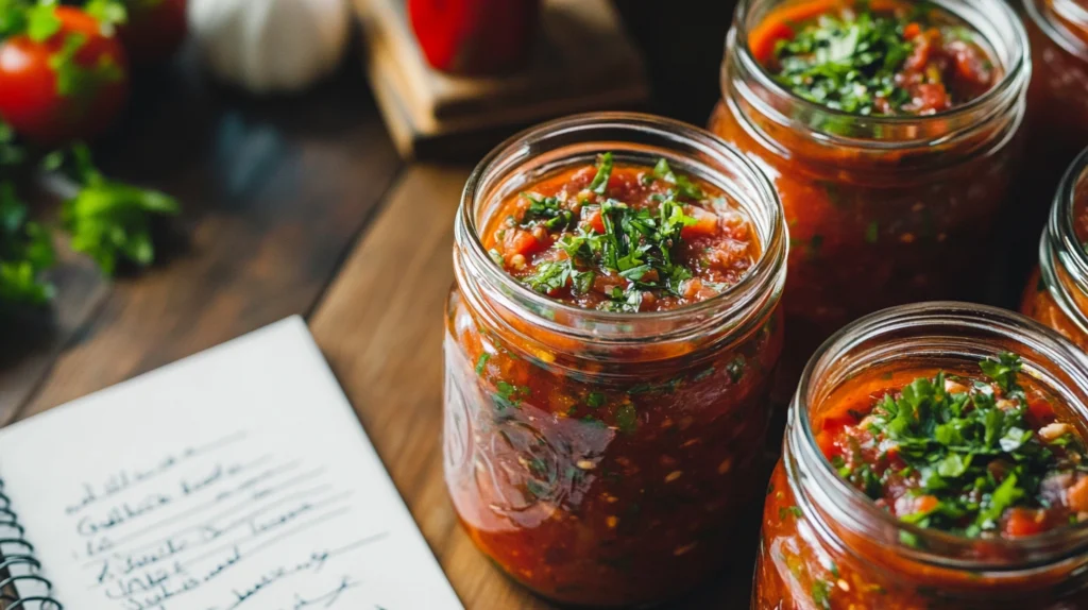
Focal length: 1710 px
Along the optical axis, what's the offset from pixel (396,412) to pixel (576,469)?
-0.094 metres
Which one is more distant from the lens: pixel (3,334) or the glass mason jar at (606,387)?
pixel (3,334)
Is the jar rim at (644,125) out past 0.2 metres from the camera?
yes
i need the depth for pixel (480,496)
0.469 metres
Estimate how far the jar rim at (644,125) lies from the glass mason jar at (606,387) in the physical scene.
0.085 metres
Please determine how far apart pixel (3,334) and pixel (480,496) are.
0.178 metres
